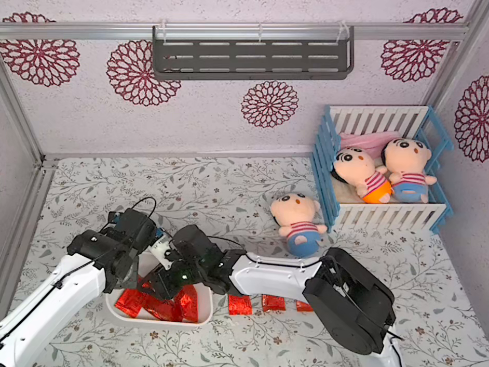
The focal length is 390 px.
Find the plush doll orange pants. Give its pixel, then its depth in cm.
(355, 166), 102.8 cm
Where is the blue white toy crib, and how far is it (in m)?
(375, 168), 1.047 m
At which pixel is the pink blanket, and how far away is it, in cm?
(375, 143), 112.2 cm
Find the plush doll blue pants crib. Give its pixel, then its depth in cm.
(408, 159), 101.7 cm
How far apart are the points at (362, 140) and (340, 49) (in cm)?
29.5
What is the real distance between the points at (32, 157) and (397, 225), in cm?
111.6
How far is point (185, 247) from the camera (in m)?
0.743
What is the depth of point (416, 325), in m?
0.895
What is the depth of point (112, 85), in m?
1.087
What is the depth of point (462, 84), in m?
1.022
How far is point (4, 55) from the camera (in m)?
1.010
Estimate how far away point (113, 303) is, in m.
0.837
